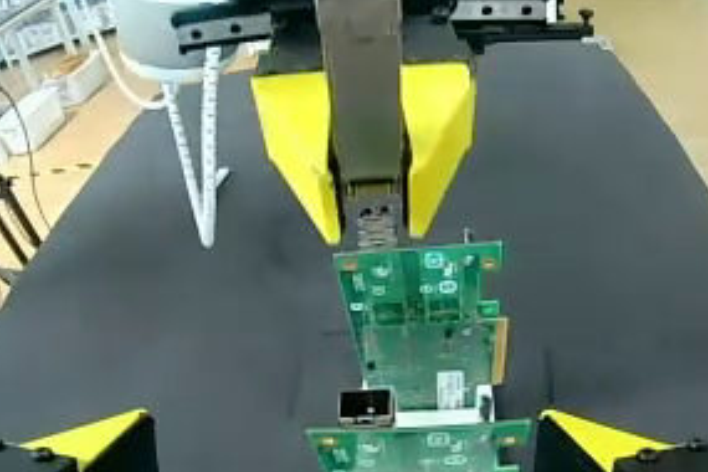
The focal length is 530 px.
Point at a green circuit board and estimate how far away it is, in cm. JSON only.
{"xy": [428, 339], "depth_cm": 22.8}
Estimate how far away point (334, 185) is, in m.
0.110
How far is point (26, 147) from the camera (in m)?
2.578
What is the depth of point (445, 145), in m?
0.115
